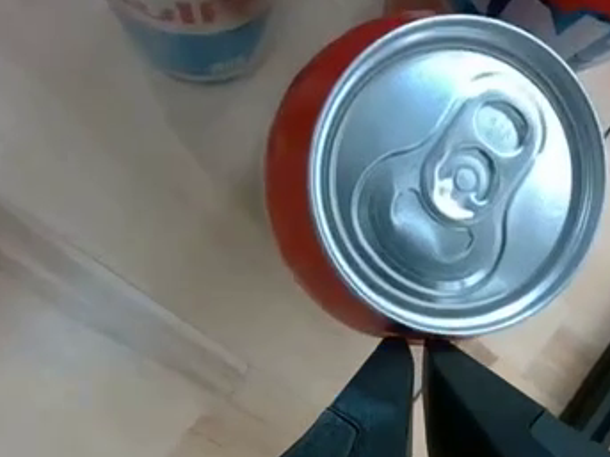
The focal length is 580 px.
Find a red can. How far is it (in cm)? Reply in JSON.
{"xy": [596, 0], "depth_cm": 11.6}
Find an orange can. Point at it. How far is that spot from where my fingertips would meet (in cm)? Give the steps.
Where the fingertips would meet: pixel (429, 368), depth ≈ 10.9 cm
Orange can: pixel (438, 168), depth ≈ 9.7 cm
Ahead = object depth − fingertip depth = 9.7 − 10.9 = -1.2 cm
Right of the fingertips ≈ 0.0 cm
Down from the fingertips ≈ -3.6 cm
Total distance = √(ahead² + right² + down²) = √((-1.2)² + 0.0² + (-3.6)²) = 3.8 cm
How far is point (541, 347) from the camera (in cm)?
29.1
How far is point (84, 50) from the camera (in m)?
0.192
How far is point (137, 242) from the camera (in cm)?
20.3
